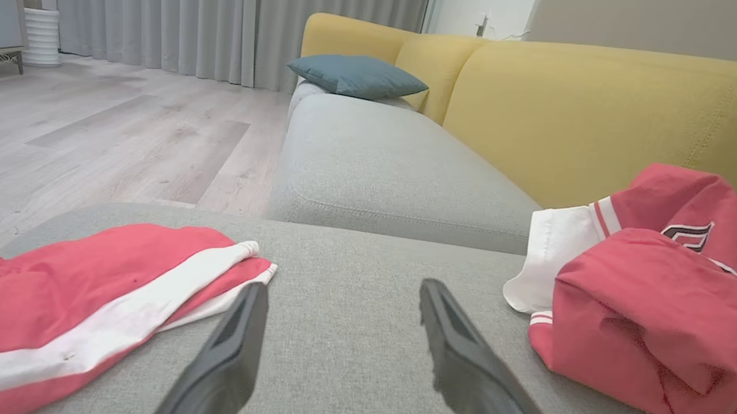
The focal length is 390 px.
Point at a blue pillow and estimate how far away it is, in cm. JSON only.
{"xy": [360, 77], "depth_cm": 161.2}
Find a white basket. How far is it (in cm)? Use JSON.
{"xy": [40, 55], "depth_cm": 258.4}
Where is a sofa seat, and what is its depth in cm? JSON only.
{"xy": [381, 176], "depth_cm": 70.6}
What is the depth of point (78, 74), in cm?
265.1
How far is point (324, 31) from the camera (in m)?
2.58
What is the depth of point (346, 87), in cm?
156.4
